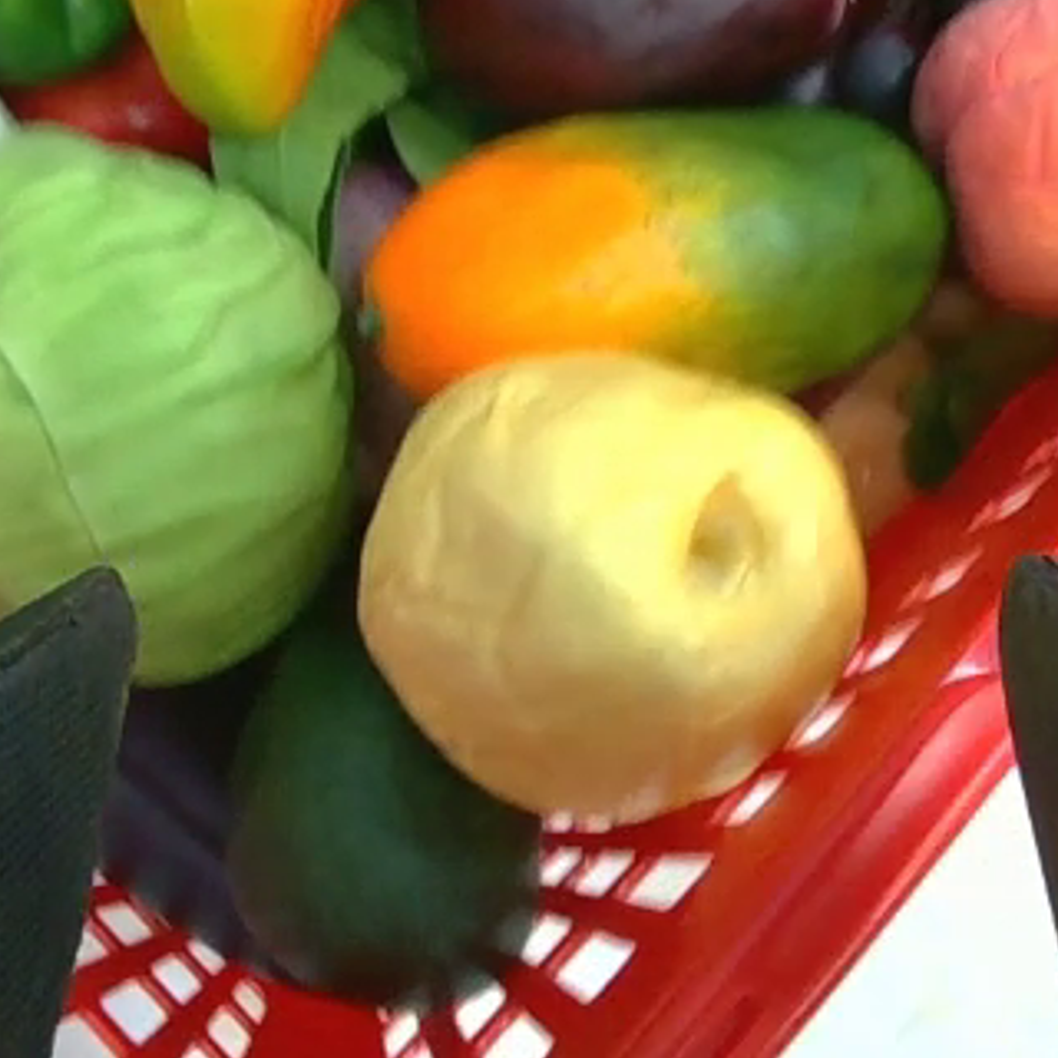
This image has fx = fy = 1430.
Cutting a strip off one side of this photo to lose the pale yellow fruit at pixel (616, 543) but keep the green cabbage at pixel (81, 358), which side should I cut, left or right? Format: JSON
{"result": "right"}
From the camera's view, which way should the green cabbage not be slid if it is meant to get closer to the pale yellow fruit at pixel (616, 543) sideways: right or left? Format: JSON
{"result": "left"}
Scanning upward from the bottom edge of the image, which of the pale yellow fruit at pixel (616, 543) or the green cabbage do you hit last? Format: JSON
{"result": "the green cabbage"}
